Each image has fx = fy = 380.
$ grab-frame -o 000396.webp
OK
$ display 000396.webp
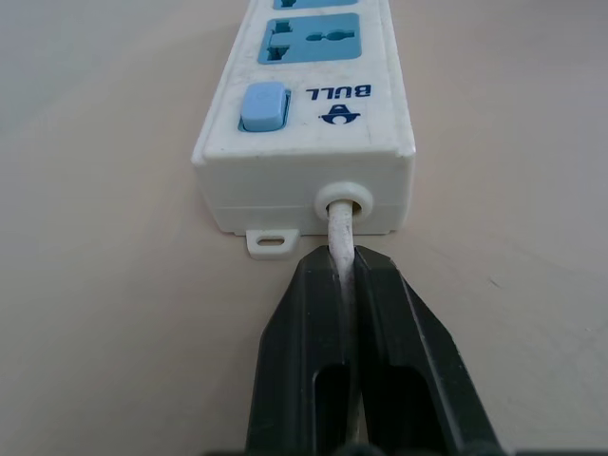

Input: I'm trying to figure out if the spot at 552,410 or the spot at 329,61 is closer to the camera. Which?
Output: the spot at 552,410
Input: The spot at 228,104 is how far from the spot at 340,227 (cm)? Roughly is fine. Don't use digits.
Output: five centimetres
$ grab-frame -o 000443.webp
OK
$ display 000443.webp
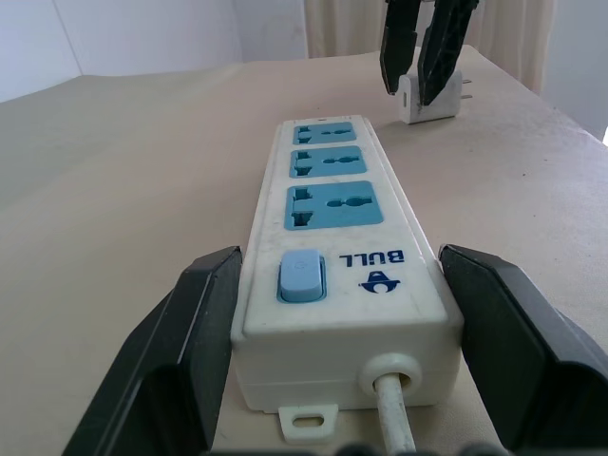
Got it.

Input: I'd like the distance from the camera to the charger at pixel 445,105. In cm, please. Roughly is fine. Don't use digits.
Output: thirty centimetres
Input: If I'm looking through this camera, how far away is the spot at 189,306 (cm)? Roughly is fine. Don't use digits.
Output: seven centimetres
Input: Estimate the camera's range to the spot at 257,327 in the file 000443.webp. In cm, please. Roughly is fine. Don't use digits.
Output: nine centimetres
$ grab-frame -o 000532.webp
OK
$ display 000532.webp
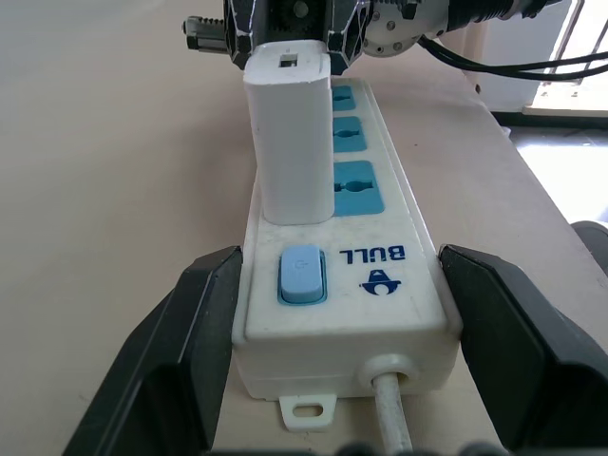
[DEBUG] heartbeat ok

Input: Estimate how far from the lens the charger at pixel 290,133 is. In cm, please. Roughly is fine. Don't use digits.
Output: ten centimetres
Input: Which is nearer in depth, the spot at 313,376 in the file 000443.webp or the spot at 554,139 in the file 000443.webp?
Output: the spot at 313,376 in the file 000443.webp
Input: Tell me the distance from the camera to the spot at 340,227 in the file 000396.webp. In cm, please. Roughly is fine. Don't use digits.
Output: ten centimetres
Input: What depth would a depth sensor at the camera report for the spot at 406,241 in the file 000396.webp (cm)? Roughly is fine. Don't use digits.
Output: eleven centimetres
